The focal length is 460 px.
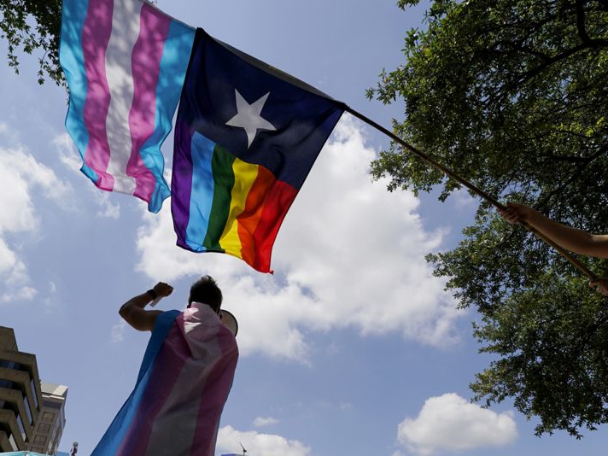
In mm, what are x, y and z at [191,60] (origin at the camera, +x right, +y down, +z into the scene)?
(-1009, -1460, 4038)

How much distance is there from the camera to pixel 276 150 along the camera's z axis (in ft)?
13.2

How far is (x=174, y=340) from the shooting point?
229cm

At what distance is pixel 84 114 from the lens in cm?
419

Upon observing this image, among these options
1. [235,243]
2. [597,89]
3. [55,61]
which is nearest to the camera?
[235,243]

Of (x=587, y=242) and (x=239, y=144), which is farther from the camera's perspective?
(x=239, y=144)

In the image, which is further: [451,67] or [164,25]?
[451,67]

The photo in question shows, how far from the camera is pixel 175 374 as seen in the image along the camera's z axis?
2182 mm

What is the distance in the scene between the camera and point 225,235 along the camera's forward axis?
13.0ft

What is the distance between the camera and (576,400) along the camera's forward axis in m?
11.8

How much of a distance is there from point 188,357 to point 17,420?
70.4m

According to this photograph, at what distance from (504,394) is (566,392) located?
1591 millimetres

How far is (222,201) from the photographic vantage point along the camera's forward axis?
13.2ft

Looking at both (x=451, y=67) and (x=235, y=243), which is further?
(x=451, y=67)

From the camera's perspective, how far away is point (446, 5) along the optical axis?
8775mm

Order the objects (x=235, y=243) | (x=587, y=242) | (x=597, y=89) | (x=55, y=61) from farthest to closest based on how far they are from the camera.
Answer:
(x=597, y=89)
(x=55, y=61)
(x=235, y=243)
(x=587, y=242)

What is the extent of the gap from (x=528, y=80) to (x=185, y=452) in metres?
9.59

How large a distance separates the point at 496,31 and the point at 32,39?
827cm

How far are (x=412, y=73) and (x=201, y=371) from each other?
8.33 metres

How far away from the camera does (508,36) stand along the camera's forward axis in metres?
8.80

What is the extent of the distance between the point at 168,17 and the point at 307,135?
168cm

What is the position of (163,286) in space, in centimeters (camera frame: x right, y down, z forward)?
(-90, 37, 281)

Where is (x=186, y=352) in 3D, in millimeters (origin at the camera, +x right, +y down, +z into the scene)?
(-609, 636, 2268)
